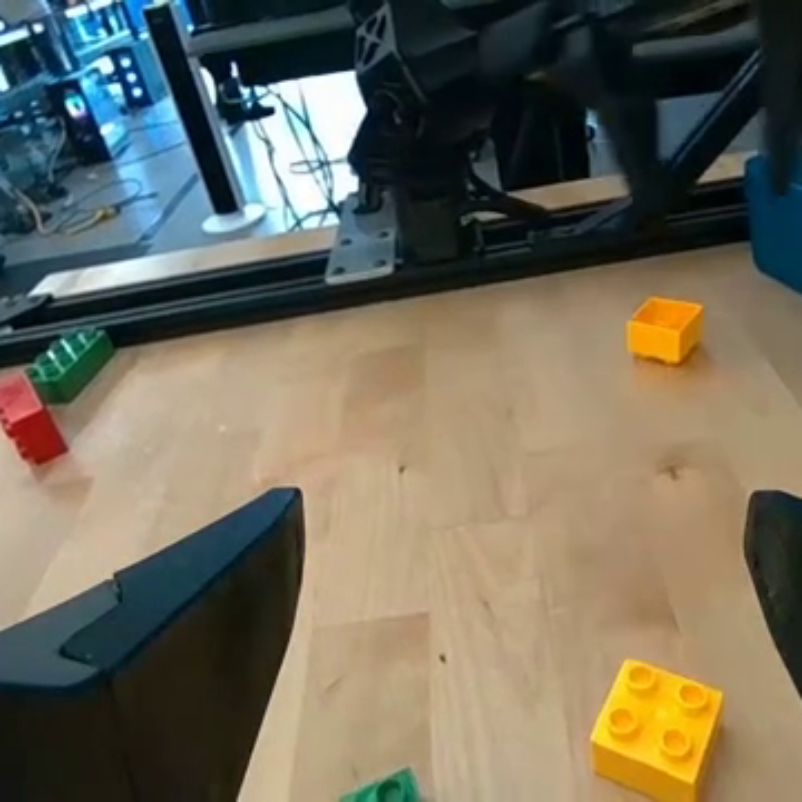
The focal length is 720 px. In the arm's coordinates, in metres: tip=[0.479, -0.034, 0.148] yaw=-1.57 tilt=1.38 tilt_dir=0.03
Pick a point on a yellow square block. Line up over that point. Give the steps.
Yellow square block: at (656, 727)
Going straight down, the gripper lands: below the image
Gap right in the image: about 0.028 m
Gap up in the image: about 0.052 m
Image right, in the arm's axes = (cos(yaw), sin(yaw)) = (cos(-1.57), sin(-1.57)) = (0.001, -1.000)
Image up, in the arm's axes = (-sin(yaw), cos(yaw)) = (1.000, 0.001)
Move = gap right * image right + gap up * image up = 0.028 * (0.001, -1.000) + 0.052 * (1.000, 0.001) = (0.052, -0.028) m
Target = tip + move = (0.479, -0.034) + (0.052, -0.028) = (0.531, -0.062) m
Distance to move = sqrt(0.052^2 + (-0.028)^2) = 0.059 m
Lined up before the move (within 0.02 m)? 0.059 >= 0.02, so no
